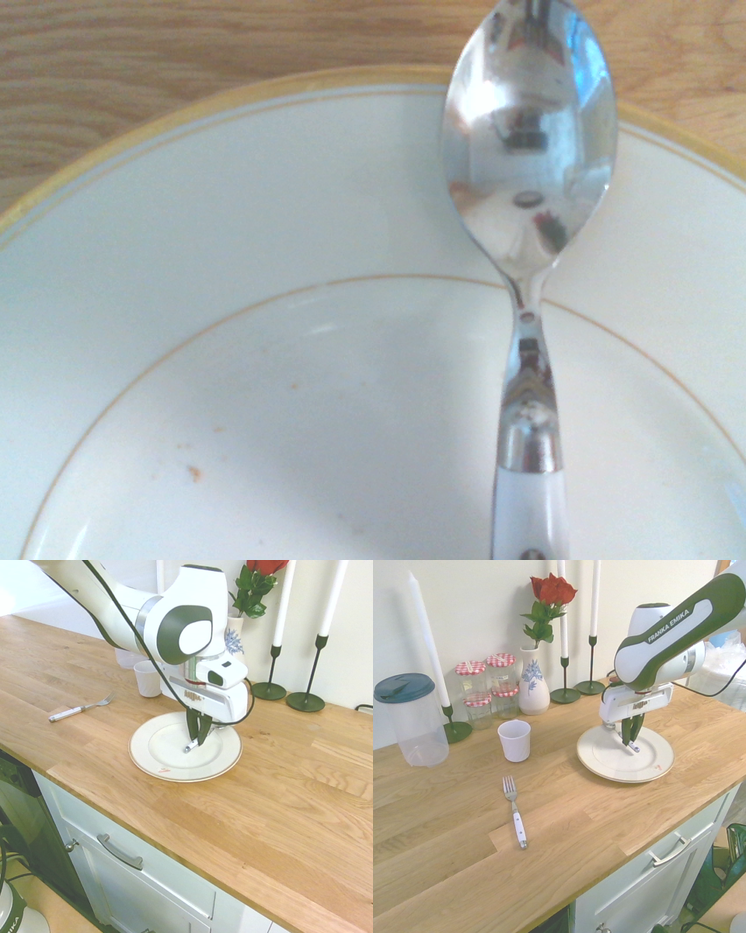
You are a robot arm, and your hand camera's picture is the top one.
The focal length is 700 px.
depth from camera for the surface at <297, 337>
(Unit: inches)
6.6 inches
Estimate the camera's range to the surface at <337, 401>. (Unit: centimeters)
16.5 centimeters
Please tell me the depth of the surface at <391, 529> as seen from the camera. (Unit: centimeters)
16.5 centimeters
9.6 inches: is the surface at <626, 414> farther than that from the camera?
nope
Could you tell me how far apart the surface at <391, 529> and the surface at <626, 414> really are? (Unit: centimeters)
6.0 centimeters
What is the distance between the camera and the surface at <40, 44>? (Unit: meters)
0.175 meters
